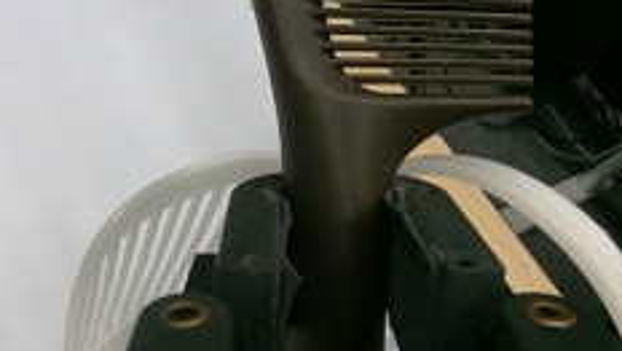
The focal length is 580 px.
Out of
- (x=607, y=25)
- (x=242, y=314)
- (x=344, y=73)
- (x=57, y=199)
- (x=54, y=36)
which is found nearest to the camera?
(x=242, y=314)

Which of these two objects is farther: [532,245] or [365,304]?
[532,245]

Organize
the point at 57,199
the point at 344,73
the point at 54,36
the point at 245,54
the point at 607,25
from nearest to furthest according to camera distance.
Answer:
the point at 344,73, the point at 57,199, the point at 54,36, the point at 245,54, the point at 607,25

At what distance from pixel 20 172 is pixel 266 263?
7.33 inches

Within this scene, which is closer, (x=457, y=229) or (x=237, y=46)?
(x=457, y=229)

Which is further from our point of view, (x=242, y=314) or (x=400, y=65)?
(x=400, y=65)

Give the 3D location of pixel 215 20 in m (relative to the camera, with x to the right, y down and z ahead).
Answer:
(-0.054, -0.087, 0.328)

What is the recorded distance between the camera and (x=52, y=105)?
0.249 meters

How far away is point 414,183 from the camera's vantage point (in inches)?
4.01

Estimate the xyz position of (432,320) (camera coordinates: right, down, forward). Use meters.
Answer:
(0.016, 0.019, 0.076)

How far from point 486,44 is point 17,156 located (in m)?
0.196

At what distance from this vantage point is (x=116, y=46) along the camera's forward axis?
0.934 feet

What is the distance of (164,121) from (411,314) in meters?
0.209

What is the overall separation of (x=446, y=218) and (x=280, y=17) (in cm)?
4.0

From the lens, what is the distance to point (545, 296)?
7.5 cm

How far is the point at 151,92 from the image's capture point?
0.910 feet

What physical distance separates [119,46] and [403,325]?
241mm

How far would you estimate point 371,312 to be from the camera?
9.6cm

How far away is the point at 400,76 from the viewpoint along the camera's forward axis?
0.314 feet

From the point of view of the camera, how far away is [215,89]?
0.973 feet

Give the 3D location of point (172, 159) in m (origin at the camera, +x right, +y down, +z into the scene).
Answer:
(-0.062, -0.007, 0.260)

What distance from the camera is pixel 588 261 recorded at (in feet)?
0.385

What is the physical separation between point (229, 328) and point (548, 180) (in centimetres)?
161.7
